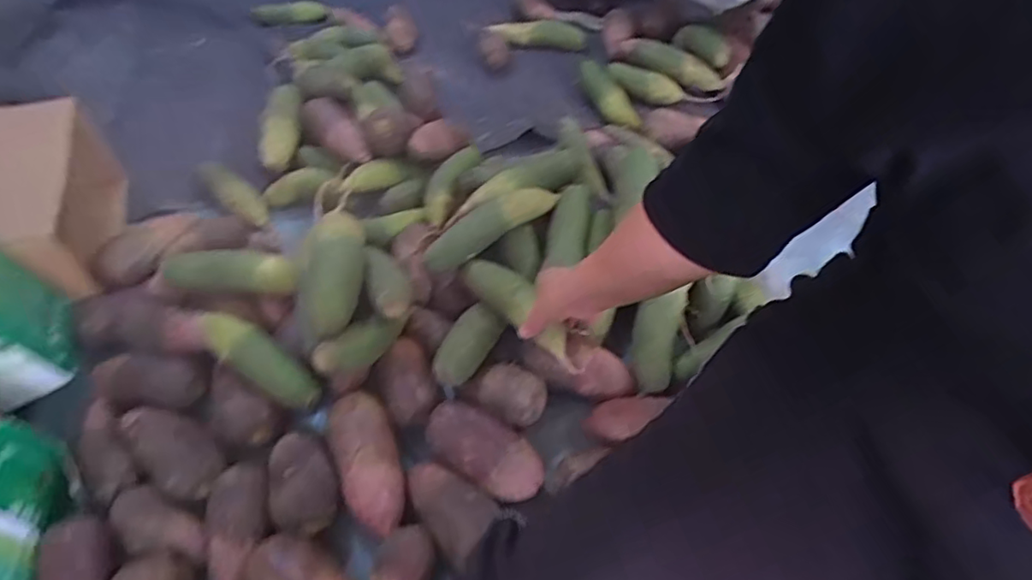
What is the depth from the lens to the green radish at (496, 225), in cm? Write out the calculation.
Opposite edges: (425, 265), (547, 190)
True size across the view ≈ 19.7 cm
Size in pixels = sqrt((547 - 425)^2 + (265 - 190)^2) = 143 px
Focal length ≈ 590 px
Distance = focal length * true size / size in pixels = 590 * 19.7 / 143 = 81.3 cm
